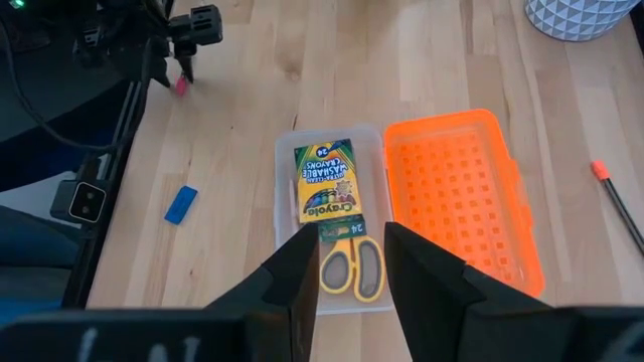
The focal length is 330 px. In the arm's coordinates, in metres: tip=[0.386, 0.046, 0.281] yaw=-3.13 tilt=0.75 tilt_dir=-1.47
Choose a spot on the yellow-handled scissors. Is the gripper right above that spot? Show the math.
Yellow-handled scissors: pixel (352, 263)
Going straight down, the gripper lands at: (350, 290)
Offset right in the image ≈ 0.003 m
Offset up in the image ≈ 0.029 m
Image right, in the arm's axes = (cos(yaw), sin(yaw)) = (cos(-3.13), sin(-3.13)) = (-1.000, -0.012)
Image up, in the arm's axes = (-sin(yaw), cos(yaw)) = (0.012, -1.000)
Move = offset right · image right + offset up · image up = 0.003 · (-1.000, -0.012) + 0.029 · (0.012, -1.000) = (-0.003, -0.029) m
Goal = tip + move = (0.386, 0.046) + (-0.003, -0.029) = (0.383, 0.017) m
Distance to move = √((-0.003)² + (-0.029)²) = 0.029 m
Lined up (within 0.02 m)? 0.029 ≥ 0.02, so no
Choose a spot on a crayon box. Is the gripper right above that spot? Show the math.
Crayon box: pixel (327, 181)
Going straight down, the gripper lands at: (350, 290)
Offset right in the image ≈ -0.023 m
Offset up in the image ≈ 0.118 m
Image right, in the arm's axes = (cos(yaw), sin(yaw)) = (cos(-3.13), sin(-3.13)) = (-1.000, -0.012)
Image up, in the arm's axes = (-sin(yaw), cos(yaw)) = (0.012, -1.000)
Move = offset right · image right + offset up · image up = -0.023 · (-1.000, -0.012) + 0.118 · (0.012, -1.000) = (0.024, -0.118) m
Goal = tip + move = (0.386, 0.046) + (0.024, -0.118) = (0.410, -0.072) m
Distance to move = √(0.024² + (-0.118)²) = 0.120 m
Lined up (within 0.02 m)? 0.120 ≥ 0.02, so no
